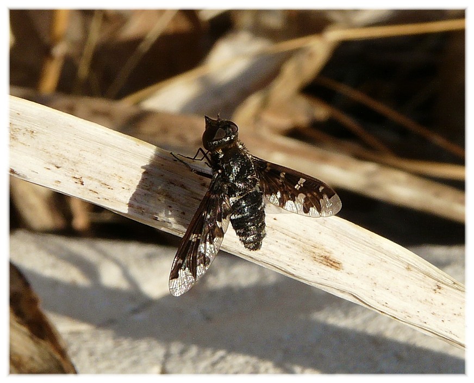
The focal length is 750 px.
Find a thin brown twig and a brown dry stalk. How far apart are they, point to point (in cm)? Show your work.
Thin brown twig: pixel (304, 43), depth ≈ 8.1 cm
Brown dry stalk: pixel (393, 116), depth ≈ 8.8 cm
Gap in the image plane ≈ 1.3 cm
Depth gap = 8.8 − 8.1 = 0.7 cm
Total distance = √(gap in the image plane² + depth gap²) = √(1.3² + 0.7²) = 1.5 cm
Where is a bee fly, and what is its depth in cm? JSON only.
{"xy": [241, 202], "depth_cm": 5.7}
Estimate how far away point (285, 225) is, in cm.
5.1
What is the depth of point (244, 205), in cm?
5.7
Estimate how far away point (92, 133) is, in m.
0.049
